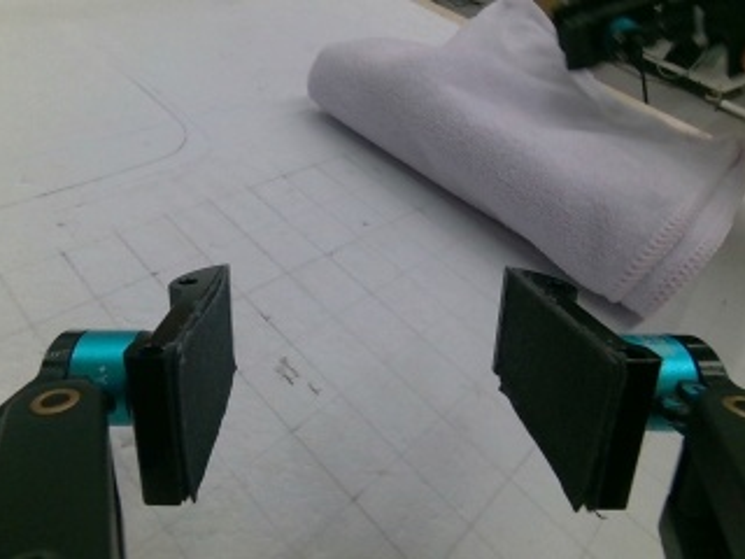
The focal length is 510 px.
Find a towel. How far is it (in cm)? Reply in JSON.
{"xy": [620, 189], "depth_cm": 19.0}
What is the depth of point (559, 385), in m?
0.080
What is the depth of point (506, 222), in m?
0.218
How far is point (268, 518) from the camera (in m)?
0.121
